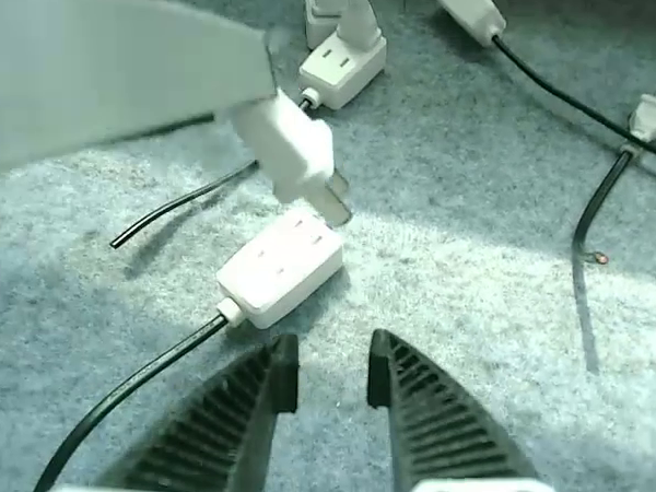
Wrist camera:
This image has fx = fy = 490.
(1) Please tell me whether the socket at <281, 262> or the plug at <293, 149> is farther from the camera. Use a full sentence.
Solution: Of the socket at <281, 262> and the plug at <293, 149>, the more remote from the camera is the socket.
